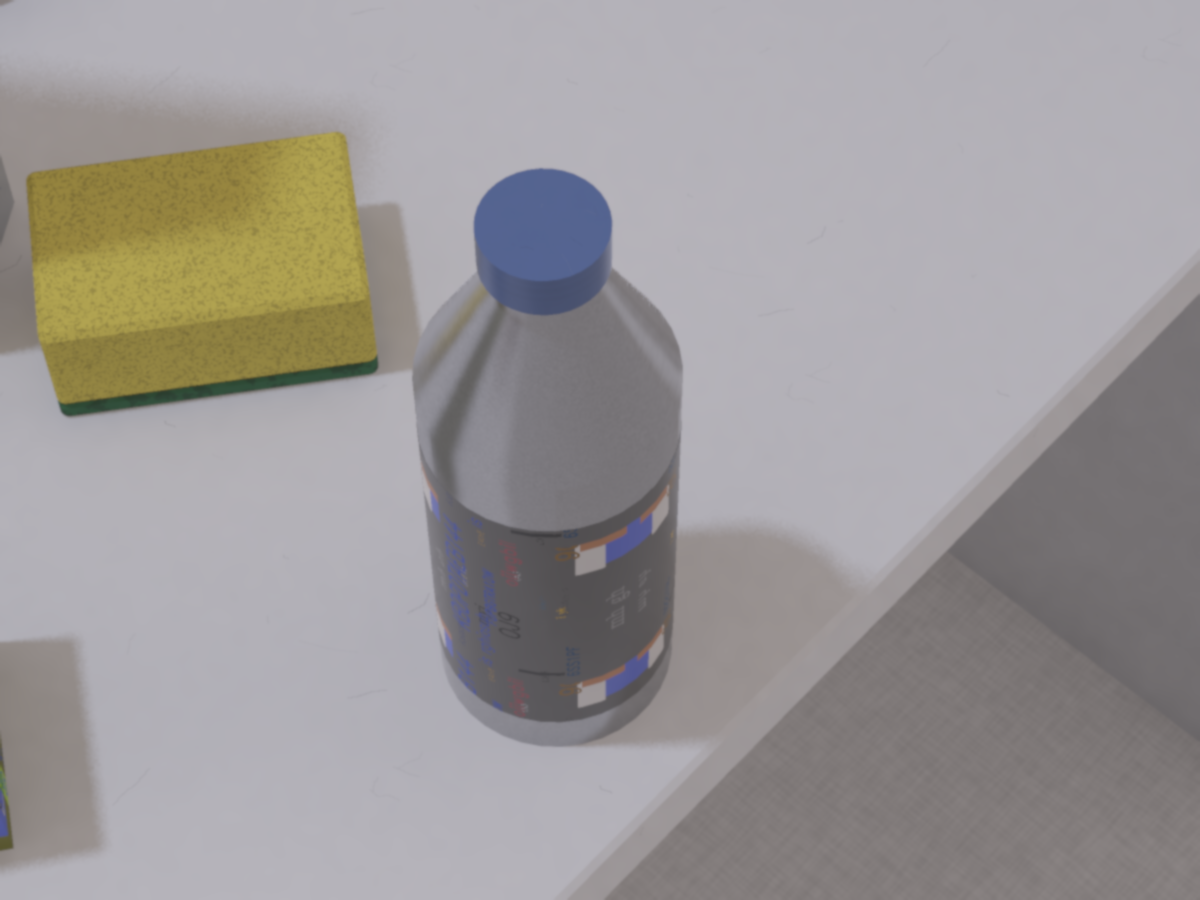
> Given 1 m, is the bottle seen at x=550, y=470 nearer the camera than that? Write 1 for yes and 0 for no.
1
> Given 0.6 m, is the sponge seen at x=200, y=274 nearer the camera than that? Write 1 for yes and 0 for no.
0
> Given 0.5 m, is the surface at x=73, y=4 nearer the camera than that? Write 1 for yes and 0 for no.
0
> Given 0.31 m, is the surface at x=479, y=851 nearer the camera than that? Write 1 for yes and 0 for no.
0
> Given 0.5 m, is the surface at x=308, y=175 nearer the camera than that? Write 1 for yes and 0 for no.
0
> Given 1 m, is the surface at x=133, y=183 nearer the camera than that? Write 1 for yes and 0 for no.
1
